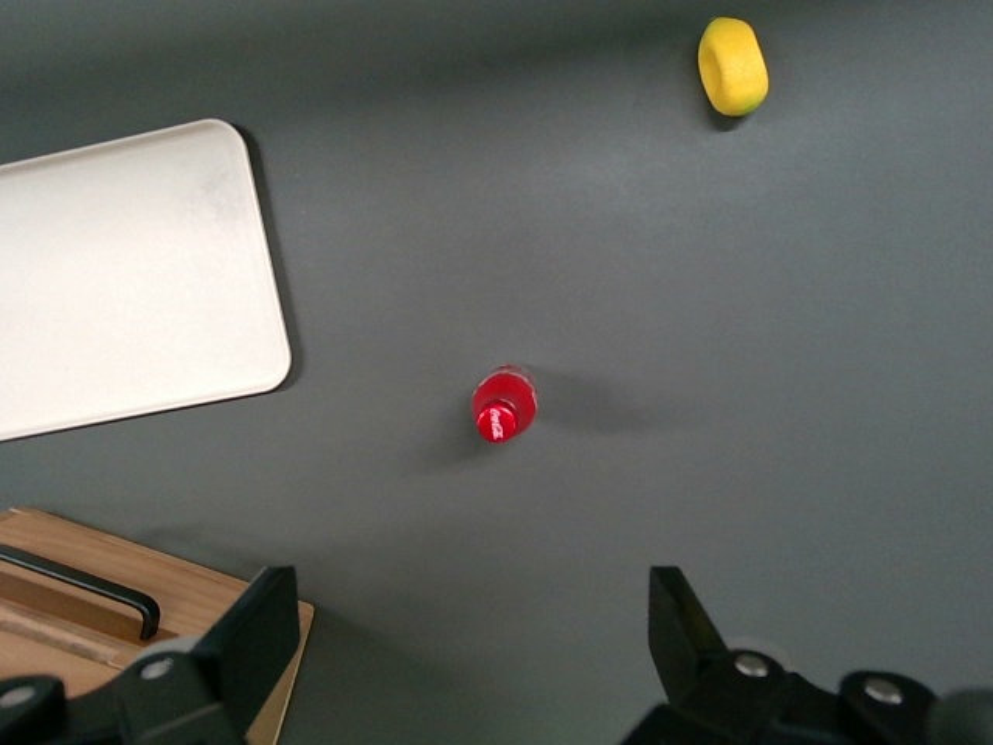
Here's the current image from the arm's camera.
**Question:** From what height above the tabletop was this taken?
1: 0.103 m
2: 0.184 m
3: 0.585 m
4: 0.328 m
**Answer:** 3

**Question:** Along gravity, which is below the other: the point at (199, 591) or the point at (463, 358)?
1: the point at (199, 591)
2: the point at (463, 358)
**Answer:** 2

